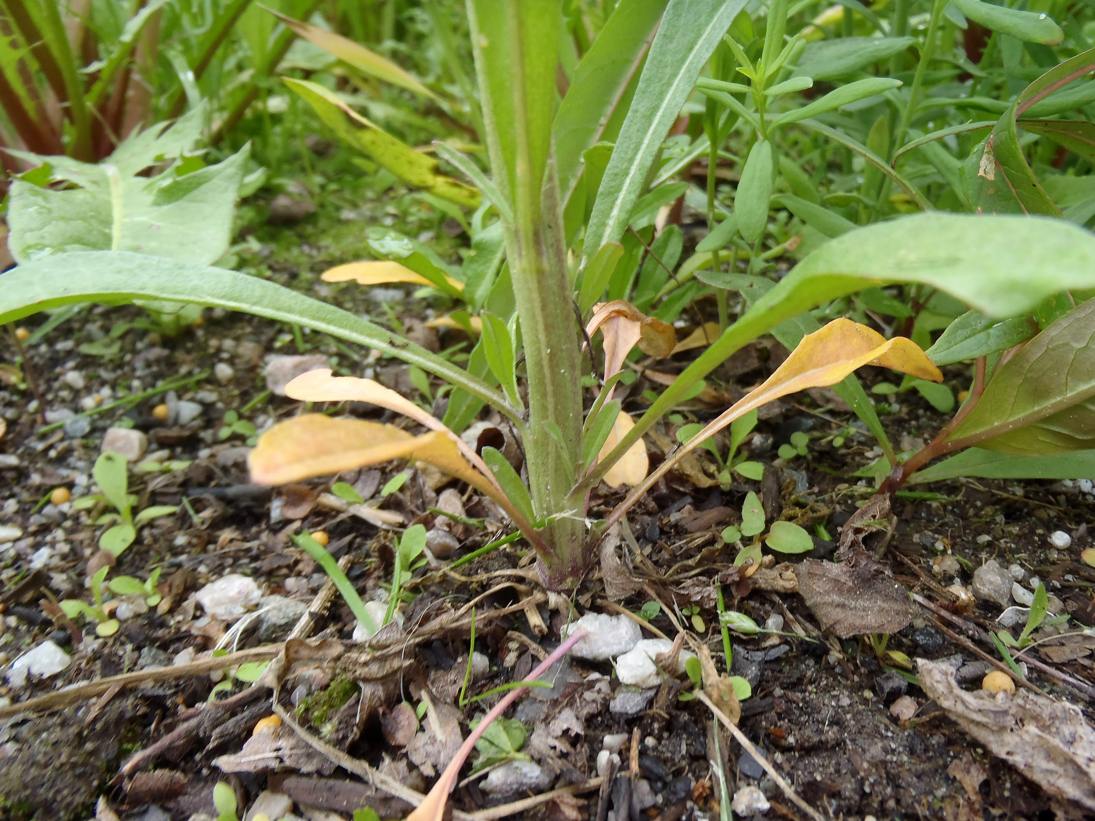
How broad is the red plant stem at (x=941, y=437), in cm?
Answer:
0.4
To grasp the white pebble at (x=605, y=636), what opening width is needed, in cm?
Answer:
0.8
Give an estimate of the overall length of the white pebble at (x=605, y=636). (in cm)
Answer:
1.4
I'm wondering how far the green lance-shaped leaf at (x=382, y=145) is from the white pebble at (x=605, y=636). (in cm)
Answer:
12.7
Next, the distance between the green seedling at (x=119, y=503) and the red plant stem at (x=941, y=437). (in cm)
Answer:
16.9
